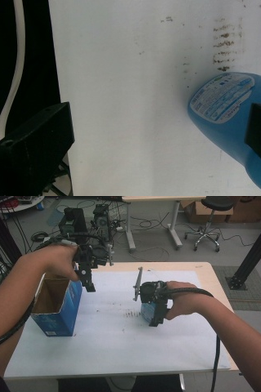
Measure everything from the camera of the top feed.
- How far off is the blue bottle at (227, 131) from whoever took this picture?
- 141 mm
- Give me the range from the camera to the surface at (136, 35).
- 243 mm
- Where along the depth axis is the surface at (184, 149), counting from the camera?
- 264 mm
- does the surface at (95, 184) sit closer to the lens than the surface at (233, 77) does
Return a boolean.
- false
- How much farther off is the surface at (45, 99) than the surface at (251, 51)?
- 75 mm
- Give me the range from the camera to the surface at (125, 102).
- 260 mm
- From the surface at (136, 35), how far is the blue bottle at (227, 131)?
- 168 mm
